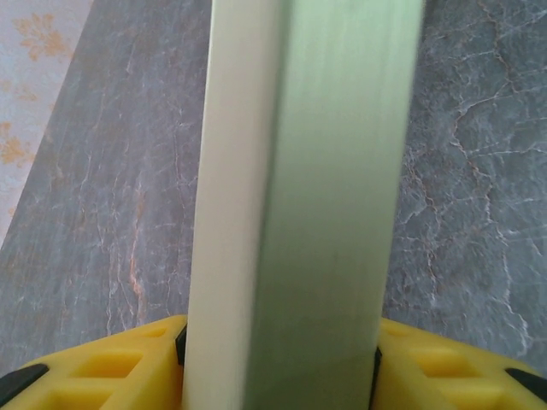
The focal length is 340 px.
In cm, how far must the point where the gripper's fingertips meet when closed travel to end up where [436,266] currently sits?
8.5

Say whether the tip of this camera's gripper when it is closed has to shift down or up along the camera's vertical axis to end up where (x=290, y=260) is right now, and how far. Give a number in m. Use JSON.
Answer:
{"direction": "up", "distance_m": 0.024}

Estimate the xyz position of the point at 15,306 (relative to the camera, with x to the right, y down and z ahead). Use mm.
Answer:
(-267, 106, 350)

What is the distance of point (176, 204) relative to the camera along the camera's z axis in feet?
0.80

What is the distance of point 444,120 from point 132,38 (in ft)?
1.07

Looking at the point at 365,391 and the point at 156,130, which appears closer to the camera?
the point at 365,391

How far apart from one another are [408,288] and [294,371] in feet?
0.32

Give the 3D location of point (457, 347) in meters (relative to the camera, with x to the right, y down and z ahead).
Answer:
(0.039, 0.030, 0.070)

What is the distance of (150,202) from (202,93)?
9.4 centimetres

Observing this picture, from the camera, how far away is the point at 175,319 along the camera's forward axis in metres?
0.08

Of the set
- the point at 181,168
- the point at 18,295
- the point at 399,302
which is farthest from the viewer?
the point at 18,295

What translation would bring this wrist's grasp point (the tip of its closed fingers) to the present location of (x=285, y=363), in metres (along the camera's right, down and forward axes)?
(0.002, -0.004, -0.029)

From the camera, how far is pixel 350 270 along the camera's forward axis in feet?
0.22

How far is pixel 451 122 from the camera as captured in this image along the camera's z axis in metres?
0.15

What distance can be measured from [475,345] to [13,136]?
0.50 meters

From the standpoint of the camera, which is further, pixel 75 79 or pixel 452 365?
pixel 75 79

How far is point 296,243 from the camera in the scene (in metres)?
0.06

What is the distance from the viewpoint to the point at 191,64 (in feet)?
0.91

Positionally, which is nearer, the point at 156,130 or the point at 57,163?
the point at 156,130

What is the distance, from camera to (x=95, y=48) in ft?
1.30

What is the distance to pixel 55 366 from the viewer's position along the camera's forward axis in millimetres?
63

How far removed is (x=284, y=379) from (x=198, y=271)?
28 millimetres

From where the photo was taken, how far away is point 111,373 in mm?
70

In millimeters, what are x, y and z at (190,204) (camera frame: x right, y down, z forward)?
(-56, -1, 237)

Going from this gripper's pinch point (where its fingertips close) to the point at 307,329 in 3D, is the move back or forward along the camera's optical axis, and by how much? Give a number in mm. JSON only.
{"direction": "back", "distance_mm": 29}

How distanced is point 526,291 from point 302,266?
109 millimetres

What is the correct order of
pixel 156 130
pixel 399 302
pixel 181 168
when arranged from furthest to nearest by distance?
pixel 156 130
pixel 181 168
pixel 399 302
